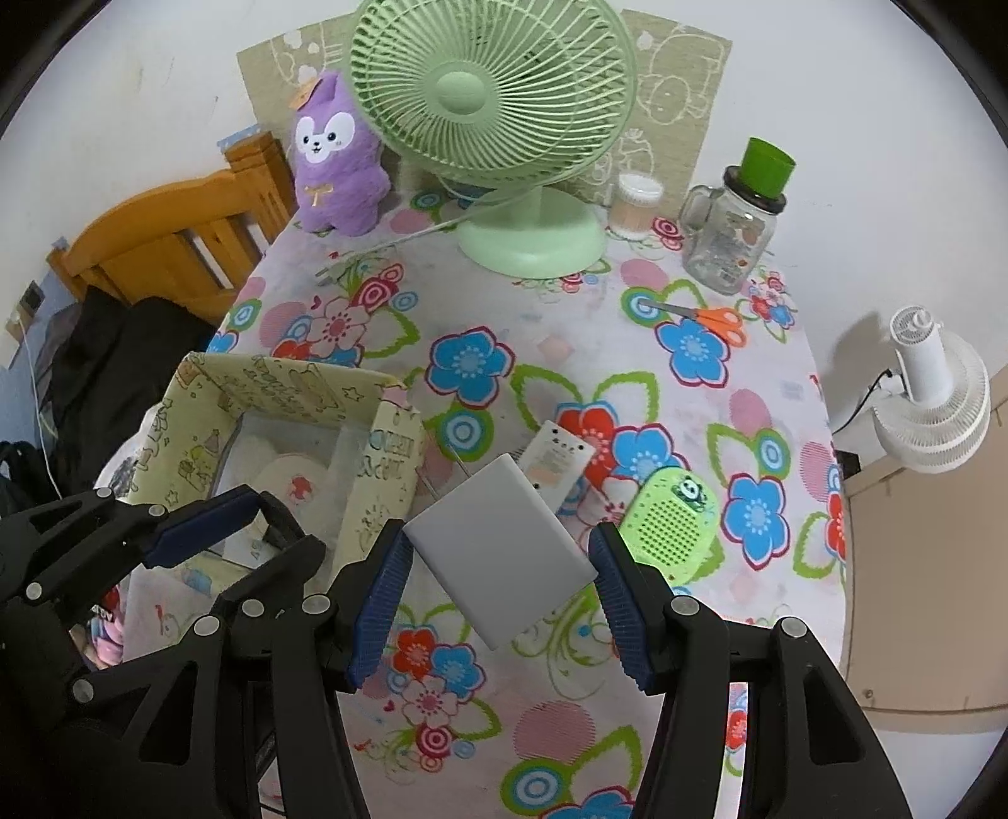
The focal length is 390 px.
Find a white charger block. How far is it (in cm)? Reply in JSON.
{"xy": [491, 541], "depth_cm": 10.5}
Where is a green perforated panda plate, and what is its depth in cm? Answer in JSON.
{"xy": [670, 524], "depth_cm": 27.2}
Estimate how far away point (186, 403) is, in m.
0.24
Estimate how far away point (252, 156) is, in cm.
34.9
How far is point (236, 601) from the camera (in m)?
0.09
